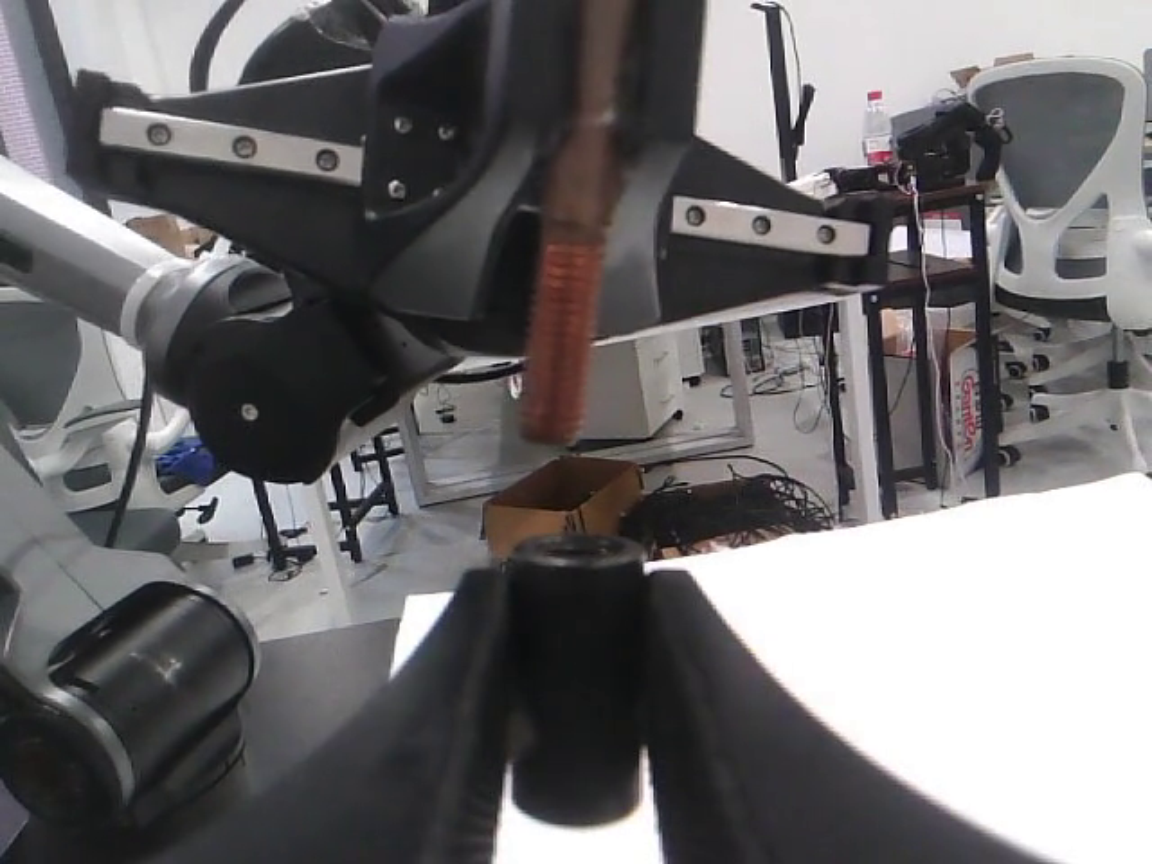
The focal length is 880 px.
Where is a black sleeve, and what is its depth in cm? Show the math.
Position in the image: (576, 677)
Opposite edges: (573, 535), (584, 826)
Size in the image = √((584 − 573)² + (826 − 535)²) = 291 px
Real size ≈ 3.4 cm
Distance from the camera = focal length × real size / size in the image = 880 × 3.4 / 291 = 10.3 cm
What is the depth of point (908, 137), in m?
1.857
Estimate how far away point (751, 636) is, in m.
0.578
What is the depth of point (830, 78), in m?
3.789
